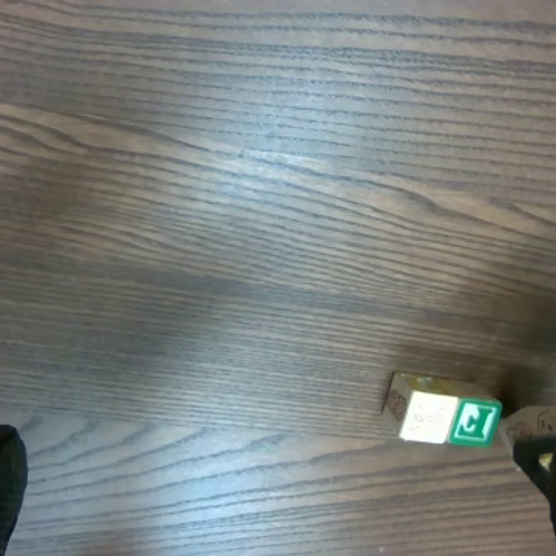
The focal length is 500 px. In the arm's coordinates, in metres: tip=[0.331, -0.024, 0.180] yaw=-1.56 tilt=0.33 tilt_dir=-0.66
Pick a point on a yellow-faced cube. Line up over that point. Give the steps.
Yellow-faced cube: pixel (440, 410)
Going straight down, the gripper lands at: (207, 273)
Offset right in the picture ≈ 0.131 m
Offset up in the picture ≈ -0.079 m
Picture right, in the arm's axes = (cos(yaw), sin(yaw)) = (cos(-1.56), sin(-1.56)) = (0.011, -1.000)
Picture up, in the arm's axes = (-sin(yaw), cos(yaw)) = (1.000, 0.011)
Move = offset right · picture right + offset up · picture up = 0.131 · (0.011, -1.000) + (-0.079) · (1.000, 0.011) = (-0.078, -0.132) m
Target = tip + move = (0.331, -0.024) + (-0.078, -0.132) = (0.253, -0.156) m
Length of the move = √((-0.078)² + (-0.132)²) = 0.153 m
Lined up before moving (within 0.02 m)? 0.153 ≥ 0.02, so no
